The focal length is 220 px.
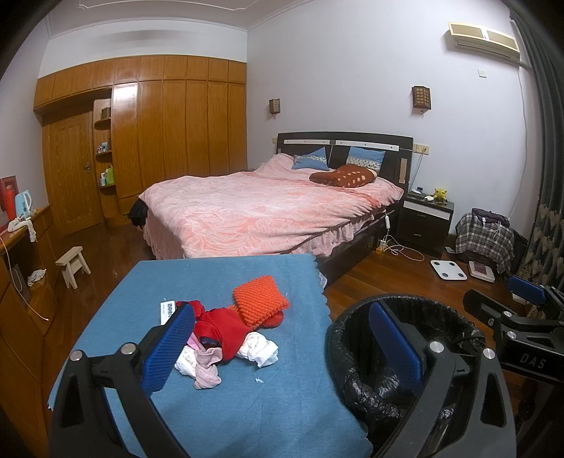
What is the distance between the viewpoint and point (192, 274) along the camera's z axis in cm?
57.8

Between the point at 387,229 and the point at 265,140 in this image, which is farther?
the point at 265,140

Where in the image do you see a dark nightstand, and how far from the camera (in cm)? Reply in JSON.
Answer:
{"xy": [425, 222], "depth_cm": 159.1}

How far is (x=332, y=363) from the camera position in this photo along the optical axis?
305 millimetres

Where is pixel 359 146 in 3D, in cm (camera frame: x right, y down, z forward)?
(85.1, -103.6, 213.1)

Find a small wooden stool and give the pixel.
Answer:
(72, 264)

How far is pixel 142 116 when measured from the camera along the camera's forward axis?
2.187 meters

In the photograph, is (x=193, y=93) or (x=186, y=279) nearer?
(x=186, y=279)

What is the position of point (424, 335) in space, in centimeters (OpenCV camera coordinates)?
(35.2, 23.5, 41.0)

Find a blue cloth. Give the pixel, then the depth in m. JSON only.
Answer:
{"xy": [212, 398], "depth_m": 0.257}

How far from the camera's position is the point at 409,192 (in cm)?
182.6

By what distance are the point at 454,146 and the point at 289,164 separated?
190.6 centimetres

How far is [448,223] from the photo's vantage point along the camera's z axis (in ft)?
4.684

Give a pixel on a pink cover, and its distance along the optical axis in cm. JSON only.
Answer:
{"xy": [261, 211], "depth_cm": 103.3}

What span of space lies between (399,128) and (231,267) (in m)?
2.188

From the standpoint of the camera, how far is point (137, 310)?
423 mm

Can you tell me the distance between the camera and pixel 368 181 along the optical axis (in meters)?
1.805

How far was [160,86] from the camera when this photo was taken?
84.90 inches

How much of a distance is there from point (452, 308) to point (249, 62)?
4291mm

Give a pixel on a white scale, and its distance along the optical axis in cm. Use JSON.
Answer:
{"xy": [448, 270], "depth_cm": 138.0}

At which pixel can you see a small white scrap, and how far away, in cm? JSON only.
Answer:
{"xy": [259, 380], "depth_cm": 29.5}

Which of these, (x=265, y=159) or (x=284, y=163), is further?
(x=265, y=159)

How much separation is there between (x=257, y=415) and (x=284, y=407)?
44mm
